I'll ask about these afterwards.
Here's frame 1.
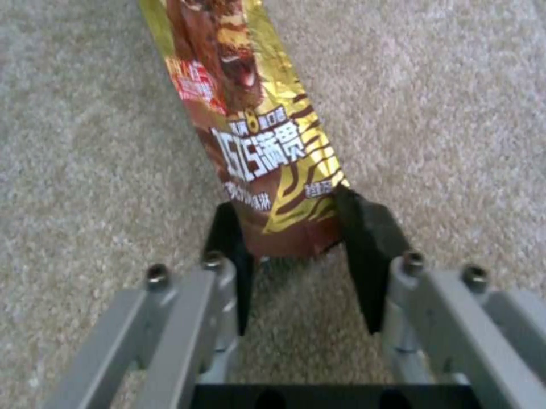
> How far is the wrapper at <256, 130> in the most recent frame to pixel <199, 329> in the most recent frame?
2.4 inches.
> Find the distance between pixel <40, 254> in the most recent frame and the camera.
4.6 inches.
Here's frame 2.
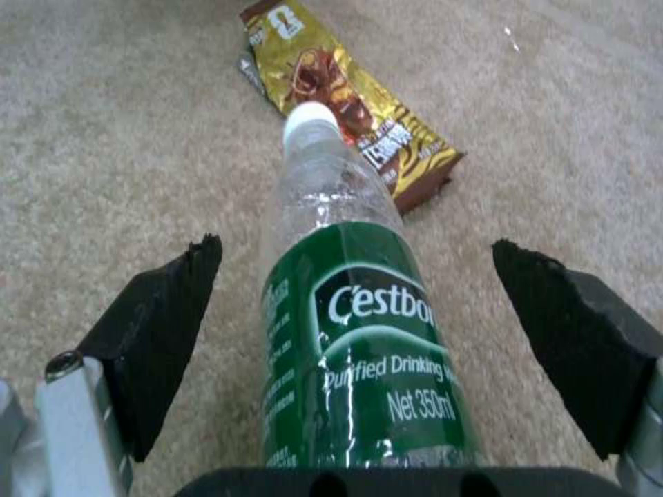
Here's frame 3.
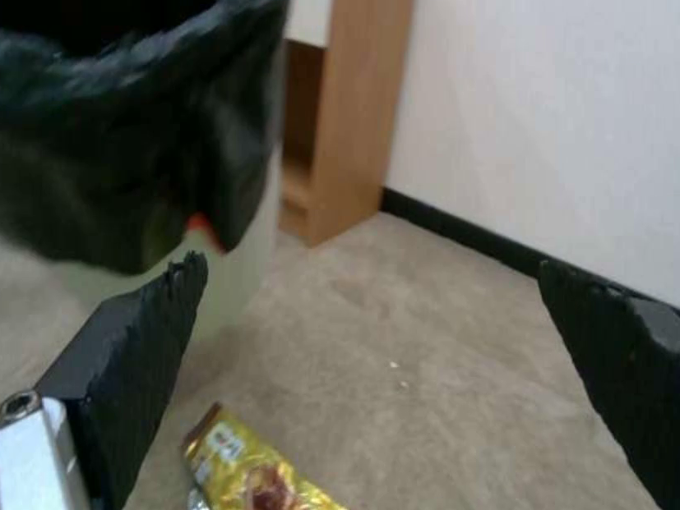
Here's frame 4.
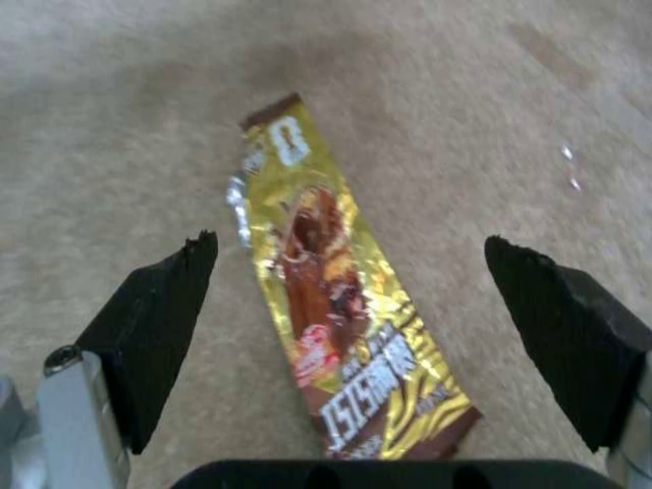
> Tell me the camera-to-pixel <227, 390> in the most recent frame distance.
6.8 inches.
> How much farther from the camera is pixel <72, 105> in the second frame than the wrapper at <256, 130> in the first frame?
5.0 inches.
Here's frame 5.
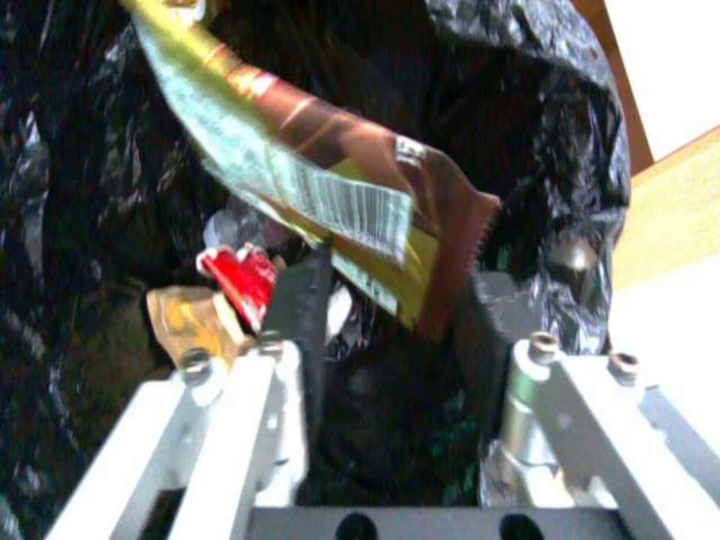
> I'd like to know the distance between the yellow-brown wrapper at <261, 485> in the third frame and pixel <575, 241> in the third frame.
30.1 inches.
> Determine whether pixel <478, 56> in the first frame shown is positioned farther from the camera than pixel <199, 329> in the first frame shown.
Yes.
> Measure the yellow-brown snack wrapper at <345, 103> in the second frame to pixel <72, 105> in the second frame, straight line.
7.5 inches.
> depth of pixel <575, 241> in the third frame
33.0 inches.
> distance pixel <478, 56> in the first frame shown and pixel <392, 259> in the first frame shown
6.0 inches.
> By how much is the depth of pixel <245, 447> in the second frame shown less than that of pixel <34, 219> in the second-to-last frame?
3.2 inches.
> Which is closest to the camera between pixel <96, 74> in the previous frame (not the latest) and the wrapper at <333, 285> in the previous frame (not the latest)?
The wrapper at <333, 285> in the previous frame (not the latest).
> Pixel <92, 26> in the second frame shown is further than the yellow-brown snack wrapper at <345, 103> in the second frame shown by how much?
1.7 inches.
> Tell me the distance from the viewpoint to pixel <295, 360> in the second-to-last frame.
6.9 inches.
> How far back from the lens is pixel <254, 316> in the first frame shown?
4.5 inches.
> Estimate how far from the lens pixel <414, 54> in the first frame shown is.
6.6 inches.
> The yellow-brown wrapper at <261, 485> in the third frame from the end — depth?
14.0 inches.
